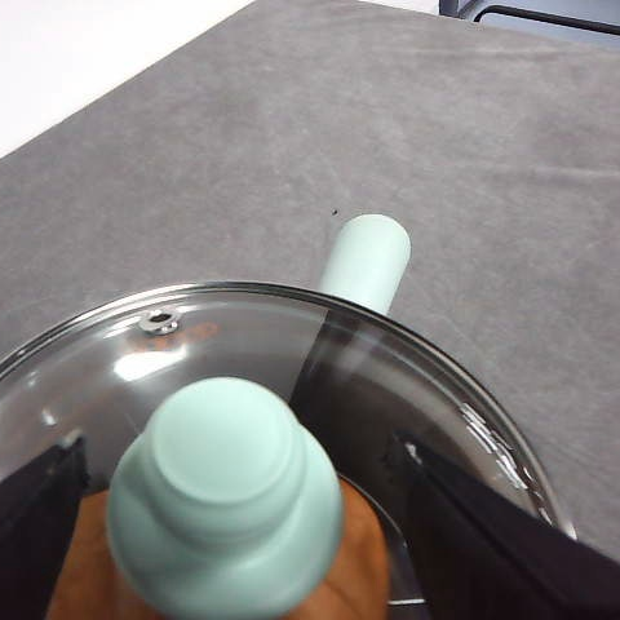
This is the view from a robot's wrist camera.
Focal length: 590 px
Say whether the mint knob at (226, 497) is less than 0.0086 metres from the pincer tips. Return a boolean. false
